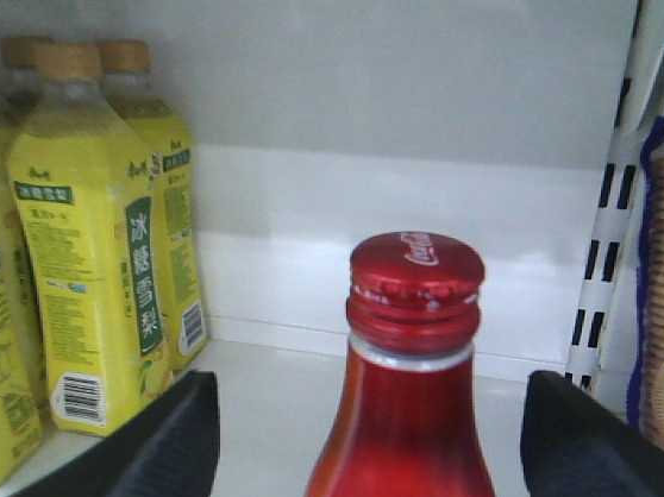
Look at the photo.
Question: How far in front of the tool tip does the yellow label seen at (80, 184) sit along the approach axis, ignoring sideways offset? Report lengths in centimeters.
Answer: In the gripper's forward direction, the gap from the tips to the yellow label seen at (80, 184) measures 18.7 centimeters.

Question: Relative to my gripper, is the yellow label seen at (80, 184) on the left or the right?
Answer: Measured against the claw, the yellow label seen at (80, 184) lies left.

